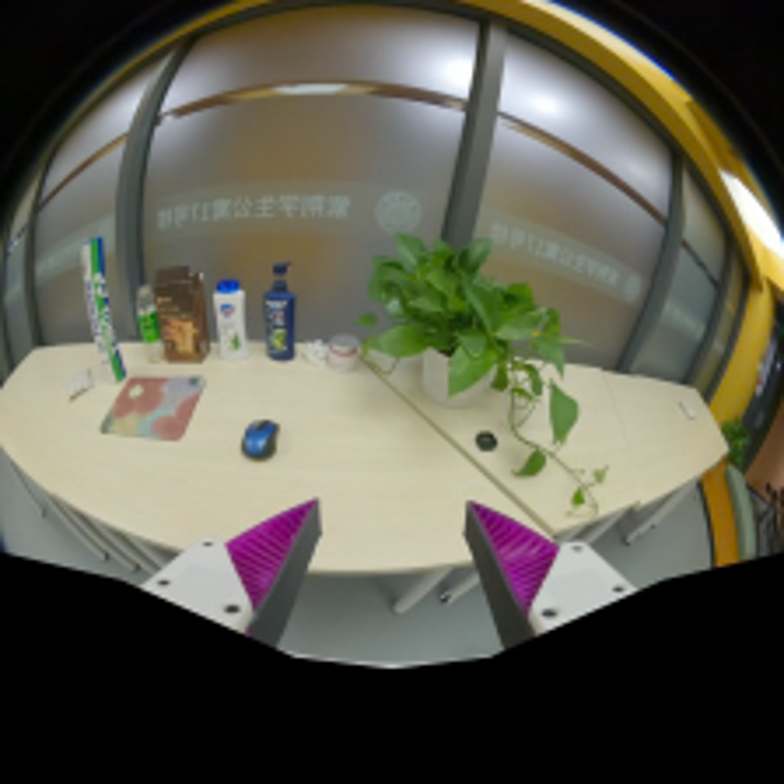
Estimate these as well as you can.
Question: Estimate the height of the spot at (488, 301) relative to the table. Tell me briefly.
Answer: Its height is 272 millimetres.

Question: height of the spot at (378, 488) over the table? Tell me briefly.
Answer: It's 0 millimetres up.

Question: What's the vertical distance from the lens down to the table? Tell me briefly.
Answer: It's 418 millimetres up.

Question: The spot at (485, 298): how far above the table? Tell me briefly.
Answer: Its height is 277 millimetres.

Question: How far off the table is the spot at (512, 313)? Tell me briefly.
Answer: Its height is 252 millimetres.

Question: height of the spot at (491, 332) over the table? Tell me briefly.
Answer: Its height is 220 millimetres.

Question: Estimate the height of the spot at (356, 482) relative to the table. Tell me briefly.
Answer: It's 0 millimetres up.

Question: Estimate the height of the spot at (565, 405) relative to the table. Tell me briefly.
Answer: It's 164 millimetres up.

